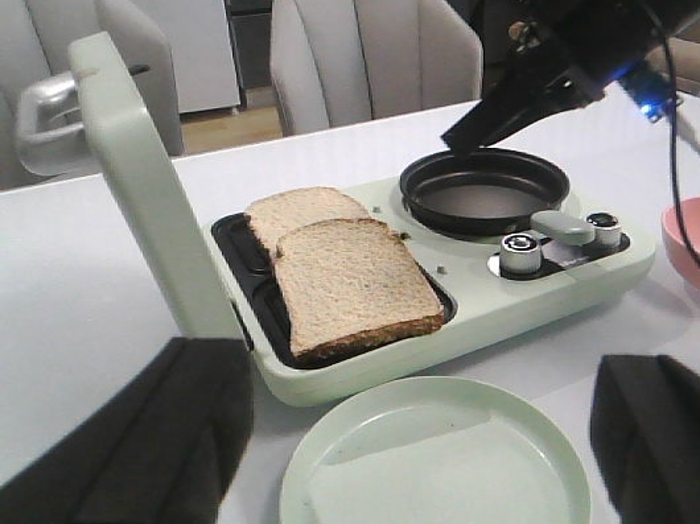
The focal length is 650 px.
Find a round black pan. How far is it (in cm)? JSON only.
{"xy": [485, 192], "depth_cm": 66.0}
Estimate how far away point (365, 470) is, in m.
0.418
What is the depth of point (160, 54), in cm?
158.1
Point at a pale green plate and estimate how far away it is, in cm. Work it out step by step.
Position in the image: (429, 479)
Edge pixels: (283, 481), (585, 481)
Apparent size = 585 - 283 = 302 px
Actual size ≈ 18.3 cm
Distance = focal length × actual size / apparent size = 650 × 18.3 / 302 = 39.4 cm
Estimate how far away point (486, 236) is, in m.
0.568
